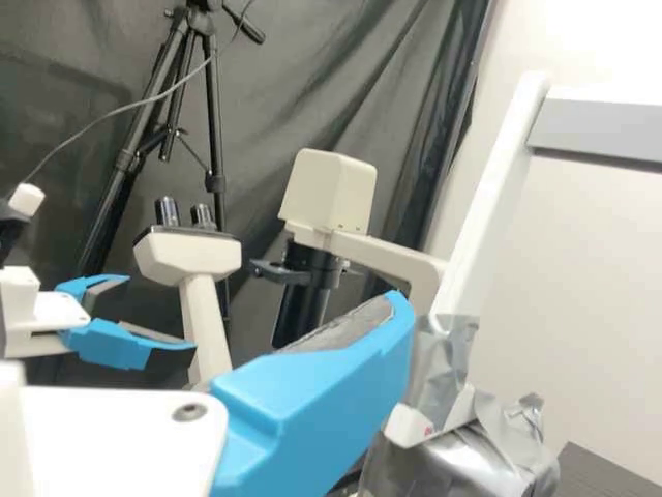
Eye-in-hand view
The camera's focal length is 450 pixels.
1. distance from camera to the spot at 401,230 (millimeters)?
1218
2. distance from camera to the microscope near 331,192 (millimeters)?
394
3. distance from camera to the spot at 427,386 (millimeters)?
305
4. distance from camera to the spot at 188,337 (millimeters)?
553
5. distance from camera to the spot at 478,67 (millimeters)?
1133
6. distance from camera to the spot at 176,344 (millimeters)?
447
